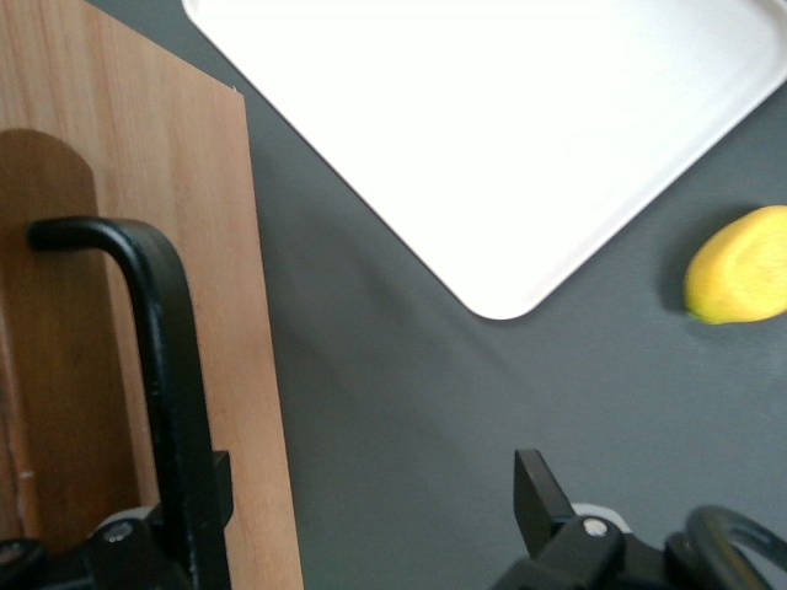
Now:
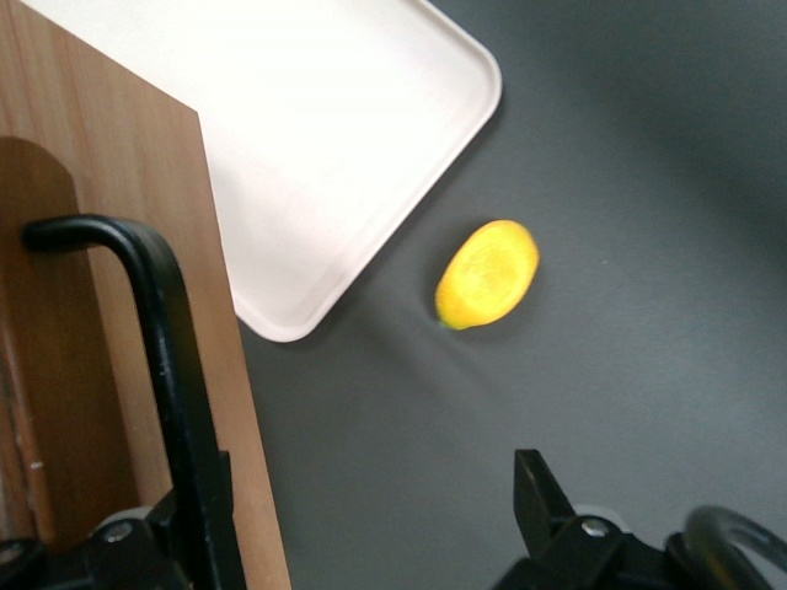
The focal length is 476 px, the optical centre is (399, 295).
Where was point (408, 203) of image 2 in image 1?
[657, 181]
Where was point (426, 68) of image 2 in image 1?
[698, 27]
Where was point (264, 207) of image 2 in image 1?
[488, 176]
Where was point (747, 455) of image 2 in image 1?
out of view
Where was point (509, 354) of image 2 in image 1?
[758, 358]
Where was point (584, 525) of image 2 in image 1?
on the gripper
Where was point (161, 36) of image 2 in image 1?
out of view
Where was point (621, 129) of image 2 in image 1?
out of view
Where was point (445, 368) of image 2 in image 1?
[678, 366]
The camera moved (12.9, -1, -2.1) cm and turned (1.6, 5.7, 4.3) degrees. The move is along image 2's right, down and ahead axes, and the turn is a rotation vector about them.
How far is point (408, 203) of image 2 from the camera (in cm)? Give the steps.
Same point in image 1: (657, 181)
Lens distortion: small
Corrected for the turn = (657, 181) rotated by (-1.6, -5.7, -4.3) degrees = (589, 184)
Parallax in x = 589 − 408 = 181 px
Pixels from centre = 589 − 399 = 190 px
Depth = (focal length × move right − pixels from centre × move ahead) / parallax = (476 × 12.9 − 190 × (-2.1)) / 181 = (6140.4 − (-399)) / 181 = 6539.4 / 181 = 36.1 cm
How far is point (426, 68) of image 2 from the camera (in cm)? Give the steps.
Same point in image 1: (698, 27)
Lens distortion: small
Corrected for the turn = (698, 27) rotated by (-1.6, -5.7, -4.3) degrees = (613, 39)
Parallax in x = 613 − 426 = 187 px
Pixels from centre = 613 − 399 = 214 px
Depth = (focal length × move right − pixels from centre × move ahead) / parallax = (476 × 12.9 − 214 × (-2.1)) / 187 = (6140.4 − (-449.4)) / 187 = 6589.8 / 187 = 35.2 cm
